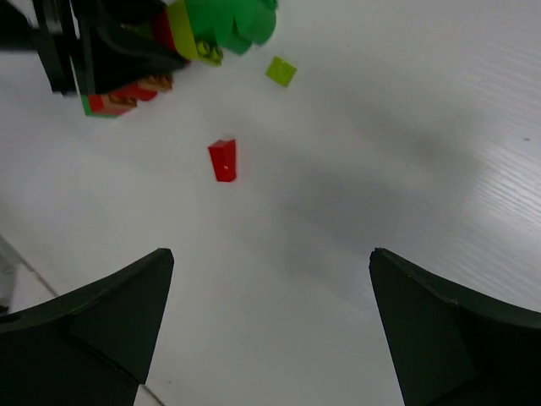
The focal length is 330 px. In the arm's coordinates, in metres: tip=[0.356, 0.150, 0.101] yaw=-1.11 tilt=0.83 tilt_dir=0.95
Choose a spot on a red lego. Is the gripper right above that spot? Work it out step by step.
Red lego: at (222, 151)
Spot straight below the gripper: (341, 216)
Gap right in the picture ≈ -0.094 m
Gap up in the picture ≈ 0.049 m
Picture right, in the arm's axes = (cos(yaw), sin(yaw)) = (cos(-1.11), sin(-1.11)) = (0.445, -0.896)
Picture up, in the arm's axes = (-sin(yaw), cos(yaw)) = (0.896, 0.445)
Move = gap right × picture right + gap up × picture up = -0.094 × (0.445, -0.896) + 0.049 × (0.896, 0.445) = (0.002, 0.106) m
New position = tip + move = (0.356, 0.150) + (0.002, 0.106) = (0.358, 0.256) m
Length of the move = √(0.002² + 0.106²) = 0.106 m
Lined up (within 0.02 m)? 0.106 ≥ 0.02, so no
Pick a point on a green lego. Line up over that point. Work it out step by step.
Green lego: at (281, 71)
Spot straight below the gripper: (341, 216)
Gap right in the picture ≈ -0.046 m
Gap up in the picture ≈ 0.108 m
Picture right, in the arm's axes = (cos(yaw), sin(yaw)) = (cos(-1.11), sin(-1.11)) = (0.445, -0.896)
Picture up, in the arm's axes = (-sin(yaw), cos(yaw)) = (0.896, 0.445)
Move = gap right × picture right + gap up × picture up = -0.046 × (0.445, -0.896) + 0.108 × (0.896, 0.445) = (0.076, 0.089) m
New position = tip + move = (0.356, 0.150) + (0.076, 0.089) = (0.432, 0.239) m
Length of the move = √(0.076² + 0.089²) = 0.117 m
Lined up before moving (within 0.02 m)? 0.117 ≥ 0.02, so no
